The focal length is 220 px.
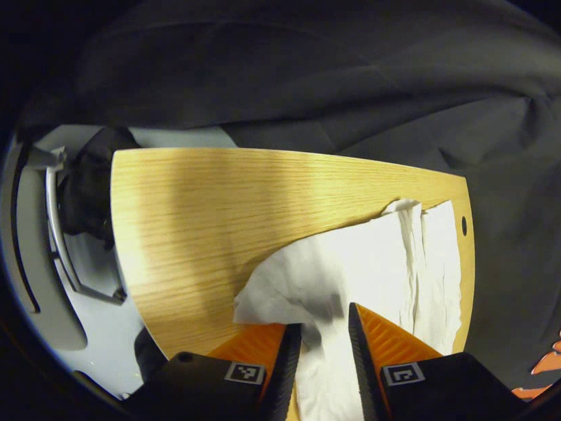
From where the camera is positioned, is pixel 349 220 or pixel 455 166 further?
pixel 455 166

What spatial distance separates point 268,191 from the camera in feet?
0.453

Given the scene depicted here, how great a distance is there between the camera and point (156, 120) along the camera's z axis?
0.685 m

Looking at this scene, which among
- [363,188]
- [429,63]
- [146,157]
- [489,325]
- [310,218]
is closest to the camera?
[146,157]

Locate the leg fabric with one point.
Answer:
(325, 288)

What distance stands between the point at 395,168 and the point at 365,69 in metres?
0.353

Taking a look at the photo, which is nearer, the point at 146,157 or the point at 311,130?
the point at 146,157

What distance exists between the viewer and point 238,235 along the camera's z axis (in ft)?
0.410

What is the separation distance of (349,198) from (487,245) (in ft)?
2.121

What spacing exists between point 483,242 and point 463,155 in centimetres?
33.1

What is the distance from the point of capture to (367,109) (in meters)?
0.516

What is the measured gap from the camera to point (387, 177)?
0.690 ft

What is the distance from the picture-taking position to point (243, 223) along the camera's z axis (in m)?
0.128

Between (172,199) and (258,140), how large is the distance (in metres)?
0.817

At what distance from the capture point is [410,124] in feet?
1.486

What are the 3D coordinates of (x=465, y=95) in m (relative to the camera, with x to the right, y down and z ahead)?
(0.418, -0.330, 0.306)

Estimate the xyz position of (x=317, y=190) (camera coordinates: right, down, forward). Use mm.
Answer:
(27, -17, 158)

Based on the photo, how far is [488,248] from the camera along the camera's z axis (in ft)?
1.432
